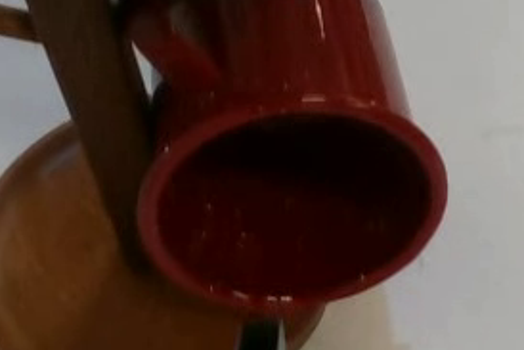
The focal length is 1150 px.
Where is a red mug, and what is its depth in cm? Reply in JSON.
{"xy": [297, 186], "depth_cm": 43.6}
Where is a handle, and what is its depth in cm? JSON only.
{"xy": [161, 23], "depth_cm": 34.3}
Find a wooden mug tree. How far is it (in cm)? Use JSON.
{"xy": [71, 306], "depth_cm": 44.2}
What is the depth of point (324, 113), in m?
0.342
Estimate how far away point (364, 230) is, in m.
0.412
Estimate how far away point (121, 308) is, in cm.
44.0
